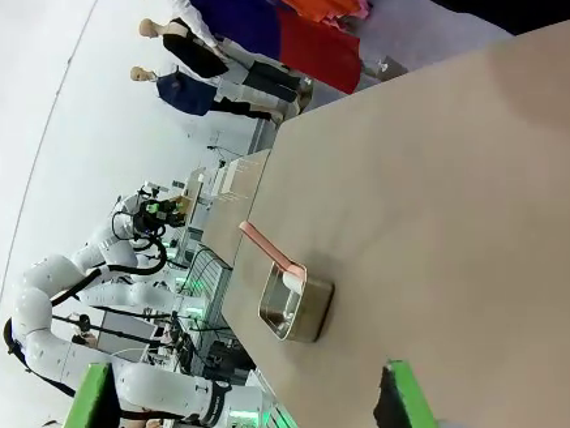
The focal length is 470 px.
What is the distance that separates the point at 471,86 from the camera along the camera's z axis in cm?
56.8

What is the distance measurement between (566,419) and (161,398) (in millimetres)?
1000

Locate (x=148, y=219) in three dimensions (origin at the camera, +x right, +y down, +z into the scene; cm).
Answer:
(-39.9, 1.4, 133.6)

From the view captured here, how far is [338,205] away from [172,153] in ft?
14.181

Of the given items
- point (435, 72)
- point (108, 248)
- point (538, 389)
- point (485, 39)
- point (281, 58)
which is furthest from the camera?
point (281, 58)

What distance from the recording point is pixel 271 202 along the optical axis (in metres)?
1.235

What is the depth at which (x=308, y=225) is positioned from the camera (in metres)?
0.942

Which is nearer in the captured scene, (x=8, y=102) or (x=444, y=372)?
(x=444, y=372)

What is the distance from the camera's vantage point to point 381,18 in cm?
339.0

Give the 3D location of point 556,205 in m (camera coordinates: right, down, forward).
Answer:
(0.253, -0.012, 0.390)

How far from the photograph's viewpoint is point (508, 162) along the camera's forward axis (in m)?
0.469

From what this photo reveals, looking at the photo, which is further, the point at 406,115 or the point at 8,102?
the point at 8,102

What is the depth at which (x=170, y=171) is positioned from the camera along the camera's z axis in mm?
4940

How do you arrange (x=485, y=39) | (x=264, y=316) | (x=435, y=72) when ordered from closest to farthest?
(x=435, y=72) → (x=264, y=316) → (x=485, y=39)

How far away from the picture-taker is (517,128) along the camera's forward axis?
0.469 meters

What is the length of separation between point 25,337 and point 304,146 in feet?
2.748

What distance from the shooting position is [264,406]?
3.877 ft

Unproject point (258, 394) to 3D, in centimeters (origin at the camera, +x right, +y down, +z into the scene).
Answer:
(-6.8, 49.1, 121.8)

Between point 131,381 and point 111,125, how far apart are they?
13.184 ft

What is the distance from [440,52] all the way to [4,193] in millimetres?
4173

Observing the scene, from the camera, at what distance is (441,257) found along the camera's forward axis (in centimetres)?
52.8

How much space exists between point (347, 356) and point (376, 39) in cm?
318.0

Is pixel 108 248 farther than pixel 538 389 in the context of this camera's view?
Yes
